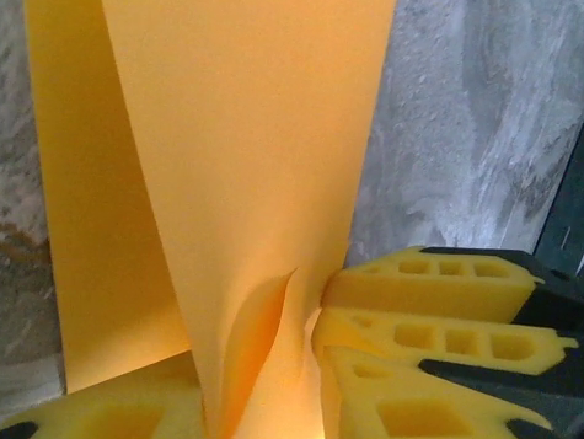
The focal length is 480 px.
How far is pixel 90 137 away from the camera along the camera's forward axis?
3.00 inches

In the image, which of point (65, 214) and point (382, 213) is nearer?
point (65, 214)

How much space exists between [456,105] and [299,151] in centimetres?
10.7

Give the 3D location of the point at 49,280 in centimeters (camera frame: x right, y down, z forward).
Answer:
(-4.2, 1.1, 8.1)

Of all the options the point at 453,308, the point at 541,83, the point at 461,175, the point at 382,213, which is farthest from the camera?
the point at 541,83

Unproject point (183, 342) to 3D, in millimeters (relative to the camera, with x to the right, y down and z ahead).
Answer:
(-25, 28, 112)

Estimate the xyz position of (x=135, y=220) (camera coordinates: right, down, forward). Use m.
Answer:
(-0.029, 0.000, 0.089)

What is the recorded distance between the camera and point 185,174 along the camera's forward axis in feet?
0.299

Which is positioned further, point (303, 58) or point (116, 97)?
point (303, 58)

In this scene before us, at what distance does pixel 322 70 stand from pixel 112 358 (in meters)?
0.081

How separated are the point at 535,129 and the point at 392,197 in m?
0.199

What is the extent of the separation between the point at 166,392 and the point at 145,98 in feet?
0.157

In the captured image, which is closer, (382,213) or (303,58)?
(303,58)

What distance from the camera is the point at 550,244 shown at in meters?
0.493

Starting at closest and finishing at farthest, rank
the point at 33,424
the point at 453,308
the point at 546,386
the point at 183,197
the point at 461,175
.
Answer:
the point at 33,424 → the point at 183,197 → the point at 546,386 → the point at 453,308 → the point at 461,175

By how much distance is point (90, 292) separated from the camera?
8.7 centimetres

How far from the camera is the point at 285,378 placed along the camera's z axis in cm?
14.5

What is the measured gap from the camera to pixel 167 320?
105mm

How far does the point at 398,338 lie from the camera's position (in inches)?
5.32

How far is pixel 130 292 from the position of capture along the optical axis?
0.095 m

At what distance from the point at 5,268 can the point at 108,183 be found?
0.021m

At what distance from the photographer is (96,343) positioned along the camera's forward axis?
9.3 centimetres

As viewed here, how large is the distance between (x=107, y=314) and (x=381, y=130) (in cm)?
10.3
